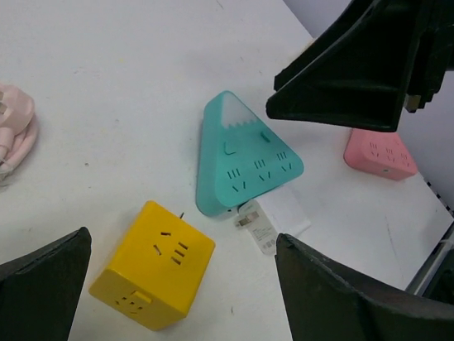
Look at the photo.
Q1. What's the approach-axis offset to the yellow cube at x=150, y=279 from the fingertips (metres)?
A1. 0.007 m.

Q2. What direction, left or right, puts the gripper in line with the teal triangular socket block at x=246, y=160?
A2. Right.

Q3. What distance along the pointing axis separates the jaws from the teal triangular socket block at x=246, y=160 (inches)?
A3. 6.3 in.

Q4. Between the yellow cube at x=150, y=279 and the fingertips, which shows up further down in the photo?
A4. The yellow cube at x=150, y=279.

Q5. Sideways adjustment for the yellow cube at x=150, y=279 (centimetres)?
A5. 2.1 cm to the left.

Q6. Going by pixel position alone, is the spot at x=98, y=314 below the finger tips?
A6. Yes.

